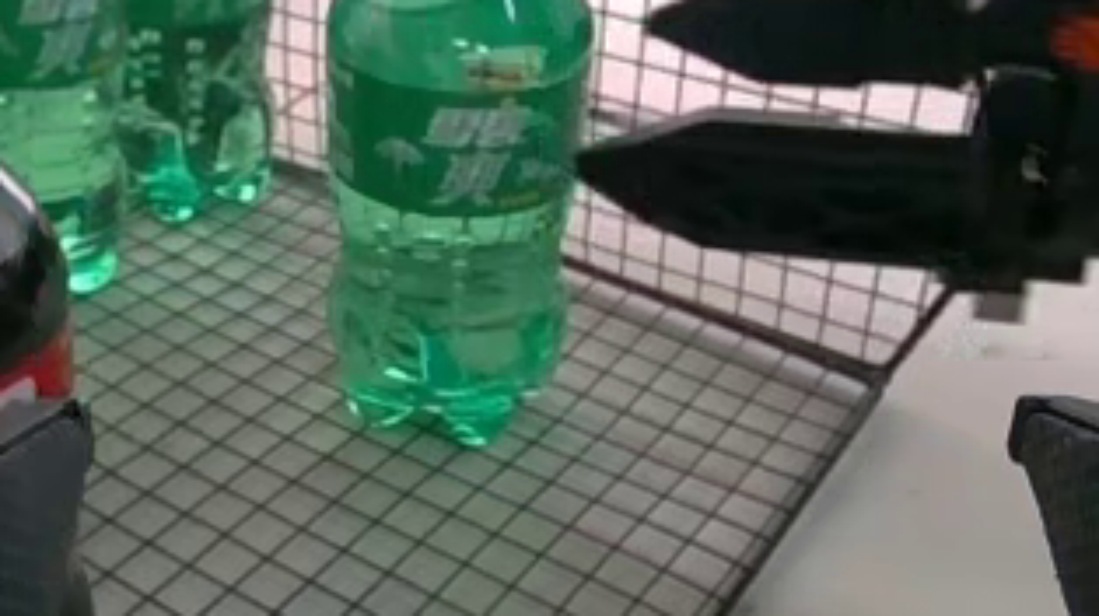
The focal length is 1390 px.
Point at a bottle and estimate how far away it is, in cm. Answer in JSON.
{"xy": [456, 131], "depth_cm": 29.8}
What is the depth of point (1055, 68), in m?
0.25
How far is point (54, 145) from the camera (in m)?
0.36
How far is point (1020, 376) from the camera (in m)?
0.39
